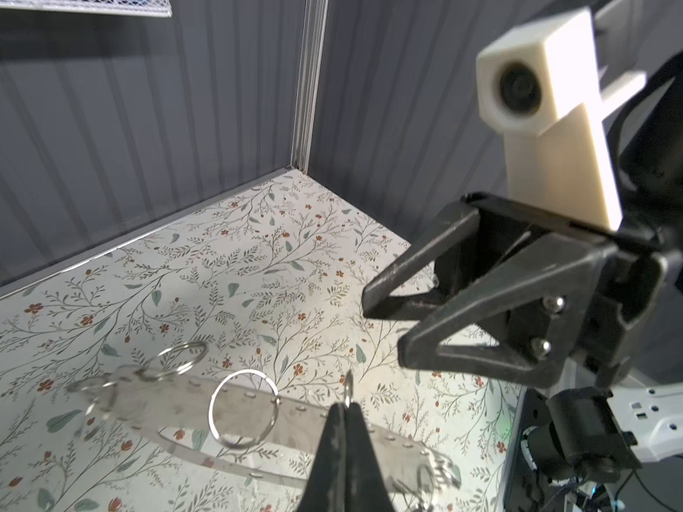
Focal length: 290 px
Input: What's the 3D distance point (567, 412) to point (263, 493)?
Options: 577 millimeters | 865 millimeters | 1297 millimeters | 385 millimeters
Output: 385 millimeters
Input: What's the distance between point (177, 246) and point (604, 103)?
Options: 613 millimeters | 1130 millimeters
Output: 613 millimeters
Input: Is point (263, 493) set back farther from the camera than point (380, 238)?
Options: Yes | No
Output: No
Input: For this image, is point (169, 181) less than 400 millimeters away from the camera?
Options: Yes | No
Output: No
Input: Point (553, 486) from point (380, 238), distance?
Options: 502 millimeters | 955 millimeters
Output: 502 millimeters
